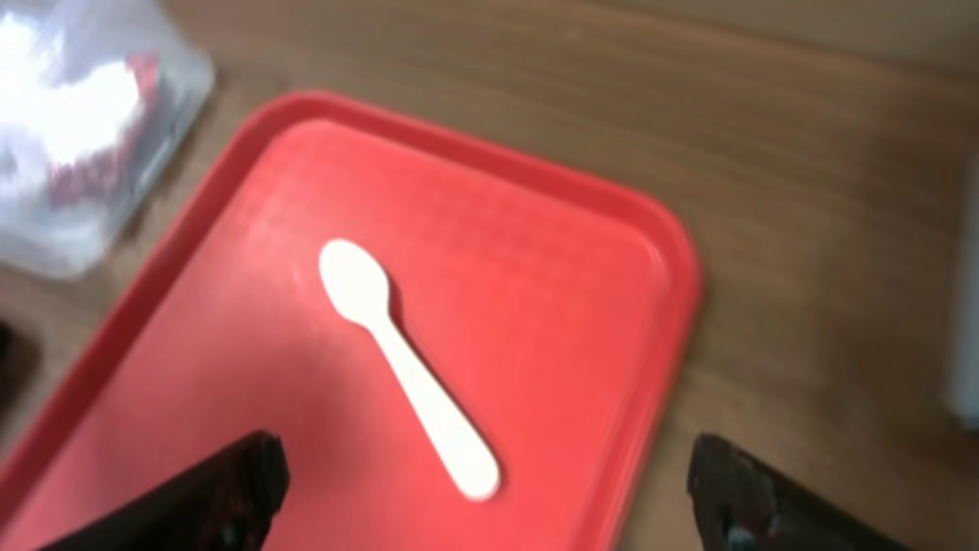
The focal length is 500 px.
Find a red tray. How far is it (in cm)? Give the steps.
Location: (597, 291)
Opposite edges: (106, 322), (693, 322)
Apparent size = 693 - 106 = 587 px
Real size: about 33.0 cm
Distance from the camera = focal length * real size / apparent size = 500 * 33.0 / 587 = 28.1 cm
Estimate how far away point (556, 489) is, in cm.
24.0
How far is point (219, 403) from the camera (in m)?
0.27
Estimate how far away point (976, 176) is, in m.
0.28
